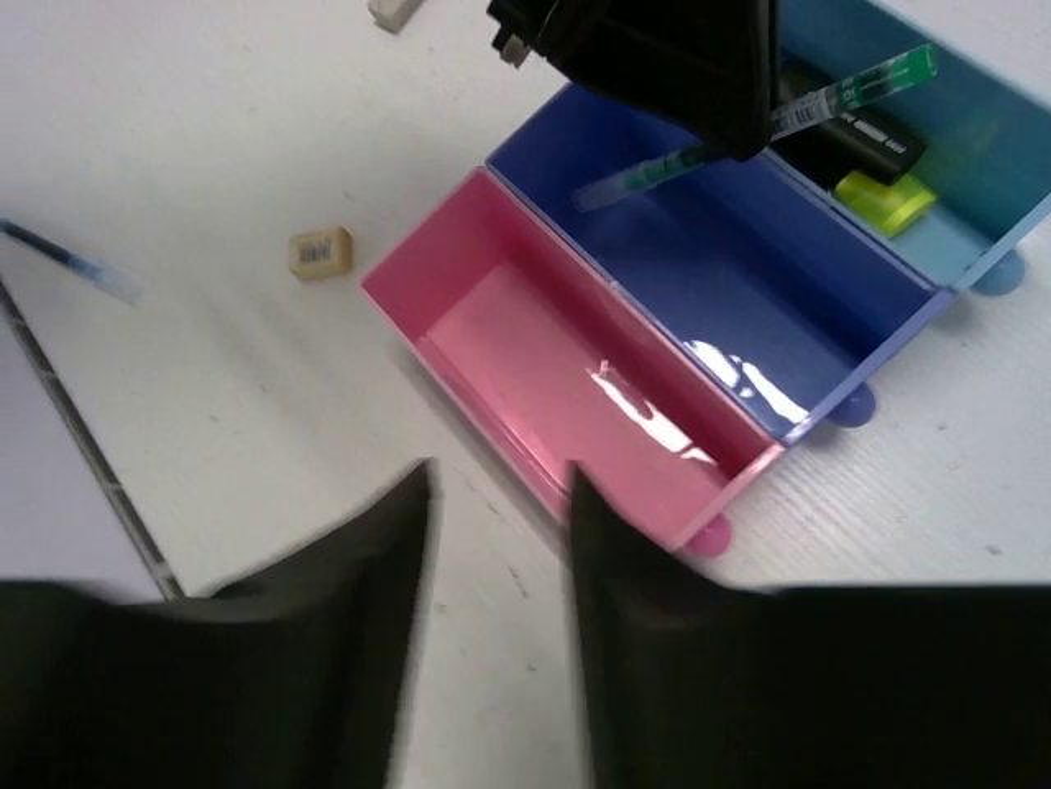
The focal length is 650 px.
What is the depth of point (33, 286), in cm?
42.1
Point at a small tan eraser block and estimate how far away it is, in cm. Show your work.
Pixel: (321, 250)
Edge pixels: (289, 260), (350, 248)
Size in pixels = sqrt((350 - 289)**2 + (260 - 248)**2) = 62 px
Physical size ~ 3.5 cm
Distance = focal length * physical size / size in pixels = 650 * 3.5 / 62 = 36.7 cm
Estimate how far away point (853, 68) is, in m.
0.272
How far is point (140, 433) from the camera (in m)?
0.372
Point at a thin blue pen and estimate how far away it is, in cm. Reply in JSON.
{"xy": [66, 260], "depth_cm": 41.5}
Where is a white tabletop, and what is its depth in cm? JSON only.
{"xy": [247, 378], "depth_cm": 36.1}
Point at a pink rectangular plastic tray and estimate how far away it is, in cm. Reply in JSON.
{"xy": [526, 355], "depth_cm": 31.7}
